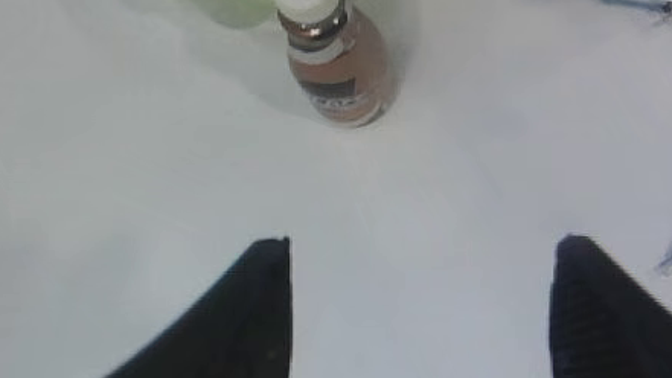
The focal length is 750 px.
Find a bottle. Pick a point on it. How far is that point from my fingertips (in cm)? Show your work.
Where the fingertips would meet: at (421, 292), depth ≈ 12.0 cm
Bottle: at (339, 57), depth ≈ 39.8 cm
Ahead = object depth - fingertip depth = 39.8 - 12.0 = 27.8 cm
Right of the fingertips ≈ -3.9 cm
Down from the fingertips ≈ -5.2 cm
Straight-line distance = sqrt(ahead^2 + right^2 + down^2) = sqrt(27.8^2 + (-3.9)^2 + (-5.2)^2) = 28.5 cm
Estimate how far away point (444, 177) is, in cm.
48.2
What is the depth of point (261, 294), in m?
0.097
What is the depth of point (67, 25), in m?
0.543
